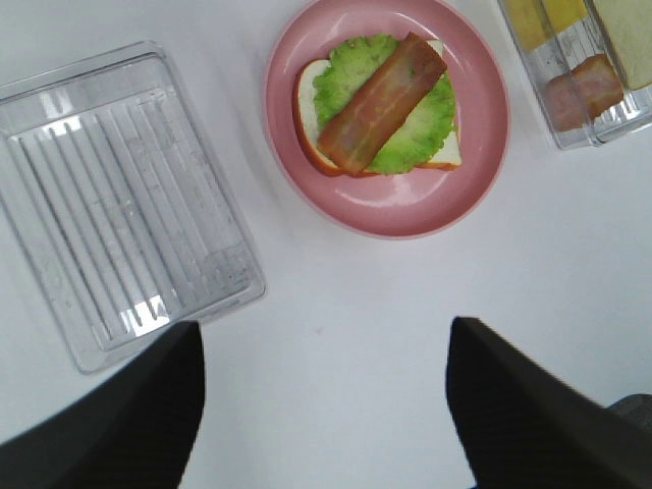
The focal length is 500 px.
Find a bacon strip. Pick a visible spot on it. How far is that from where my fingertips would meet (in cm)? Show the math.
Where the fingertips would meet: at (323, 354), depth: about 12.1 cm
Bacon strip: at (351, 140), depth: about 38.6 cm
Forward = object depth - fingertip depth = 38.6 - 12.1 = 26.5 cm
Right of the fingertips: about 2.2 cm
Down from the fingertips: about -9.5 cm
Distance = sqrt(forward^2 + right^2 + down^2) = sqrt(26.5^2 + 2.2^2 + (-9.5)^2) = 28.2 cm
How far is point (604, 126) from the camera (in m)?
0.428
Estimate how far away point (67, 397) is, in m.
0.361
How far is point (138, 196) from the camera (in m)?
0.382
